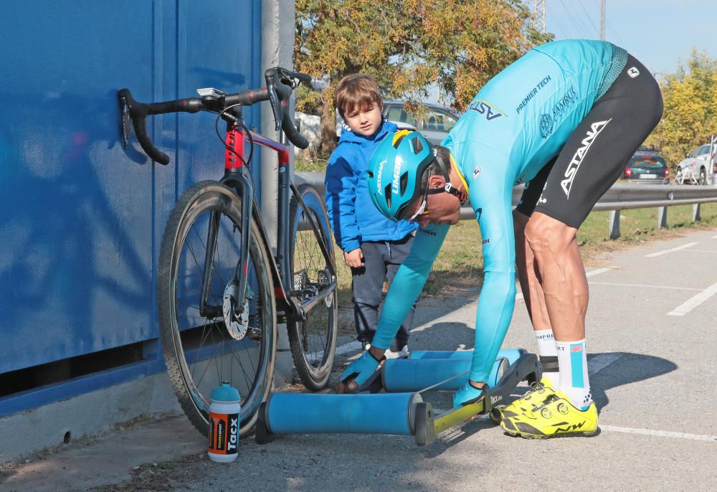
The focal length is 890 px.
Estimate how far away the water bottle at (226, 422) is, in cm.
345.7
